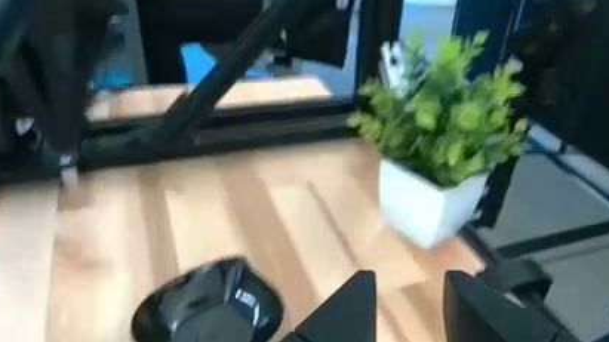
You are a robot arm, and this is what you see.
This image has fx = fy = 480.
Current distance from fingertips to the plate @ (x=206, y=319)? 21.7 cm
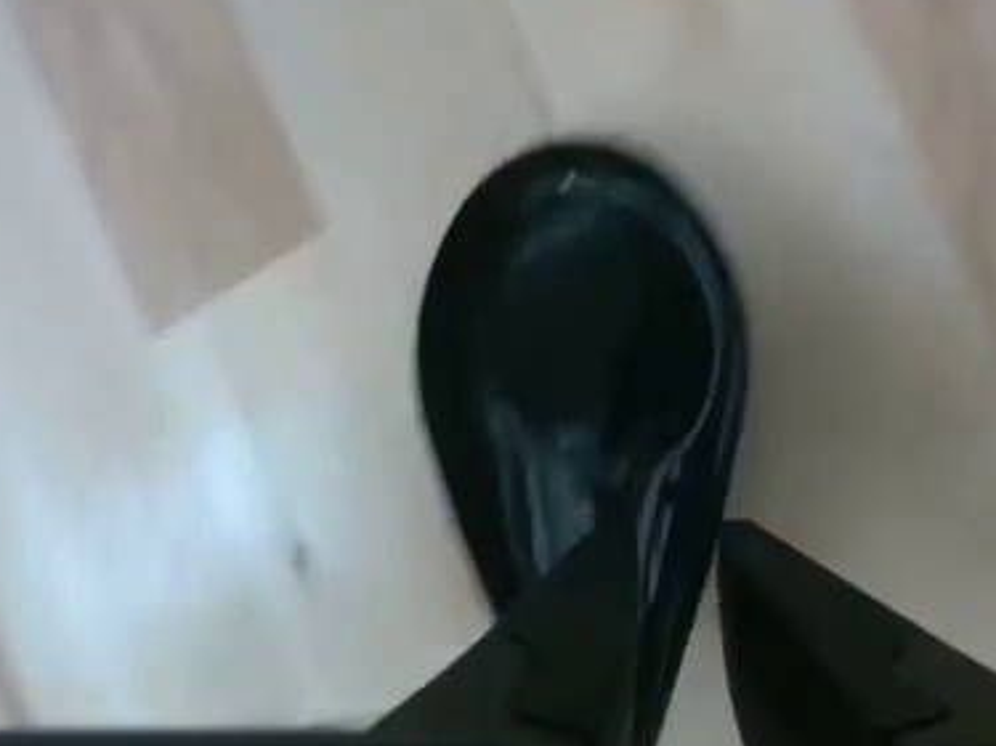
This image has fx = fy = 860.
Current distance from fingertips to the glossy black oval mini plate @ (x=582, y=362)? 3.1 cm
